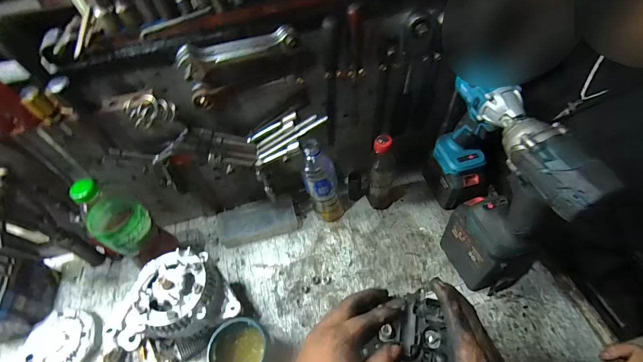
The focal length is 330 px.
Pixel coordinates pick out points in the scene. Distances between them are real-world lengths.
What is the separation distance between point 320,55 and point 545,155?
0.324 metres

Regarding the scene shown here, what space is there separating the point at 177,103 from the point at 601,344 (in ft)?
2.519

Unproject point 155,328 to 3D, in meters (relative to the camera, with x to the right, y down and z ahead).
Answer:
(-0.243, 0.217, 0.478)

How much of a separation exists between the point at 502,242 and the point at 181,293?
0.479 meters

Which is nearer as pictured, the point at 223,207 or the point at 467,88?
the point at 467,88

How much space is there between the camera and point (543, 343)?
1.753 ft

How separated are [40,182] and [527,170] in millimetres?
704

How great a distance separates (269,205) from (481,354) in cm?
48.1

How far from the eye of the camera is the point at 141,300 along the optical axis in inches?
19.17

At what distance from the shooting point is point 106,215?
20.99 inches

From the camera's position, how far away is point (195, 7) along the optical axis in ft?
1.307

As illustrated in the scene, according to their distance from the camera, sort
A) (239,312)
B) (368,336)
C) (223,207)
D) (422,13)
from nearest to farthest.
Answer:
(368,336) < (422,13) < (239,312) < (223,207)

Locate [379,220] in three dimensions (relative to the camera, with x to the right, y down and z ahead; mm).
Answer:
(123, 83, 691)

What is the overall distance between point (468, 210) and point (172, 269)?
1.575 feet

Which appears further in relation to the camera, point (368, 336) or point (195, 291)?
point (195, 291)

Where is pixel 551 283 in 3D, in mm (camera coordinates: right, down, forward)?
(418, 186, 592)

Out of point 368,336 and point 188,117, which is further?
point 188,117

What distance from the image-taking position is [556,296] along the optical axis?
57.7 cm

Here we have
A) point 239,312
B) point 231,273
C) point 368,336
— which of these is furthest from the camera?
point 231,273

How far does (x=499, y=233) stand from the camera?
473 millimetres

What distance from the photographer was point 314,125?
47.9 centimetres

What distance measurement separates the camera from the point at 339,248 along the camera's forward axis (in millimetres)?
660

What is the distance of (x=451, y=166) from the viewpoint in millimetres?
617
